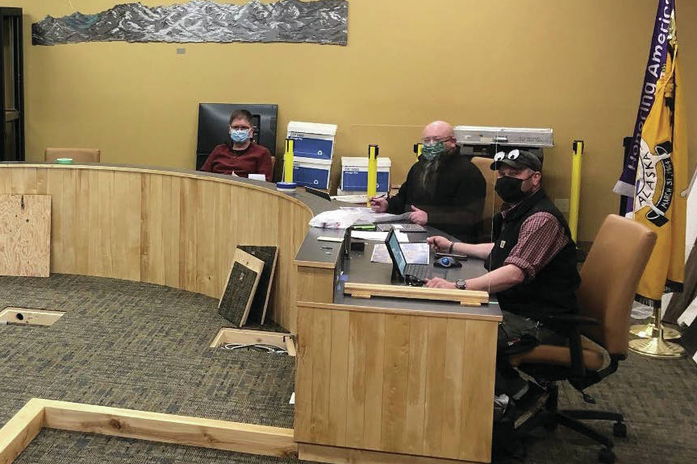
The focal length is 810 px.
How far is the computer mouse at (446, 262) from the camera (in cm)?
359.4
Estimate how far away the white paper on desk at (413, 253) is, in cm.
368.4
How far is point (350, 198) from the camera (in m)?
5.918
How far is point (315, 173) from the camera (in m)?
7.148
